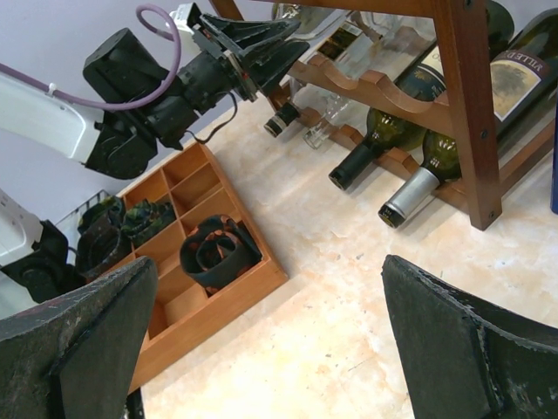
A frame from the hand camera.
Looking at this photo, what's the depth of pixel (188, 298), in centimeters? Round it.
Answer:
About 51 centimeters.
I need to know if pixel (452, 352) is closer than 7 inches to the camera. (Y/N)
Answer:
Y
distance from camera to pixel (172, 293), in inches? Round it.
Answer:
I'd say 20 inches.
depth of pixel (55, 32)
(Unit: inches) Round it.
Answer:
Approximately 26 inches.
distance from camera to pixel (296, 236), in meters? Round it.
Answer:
0.50 meters or so.
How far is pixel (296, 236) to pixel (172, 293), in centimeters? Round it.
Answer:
approx 19 centimeters
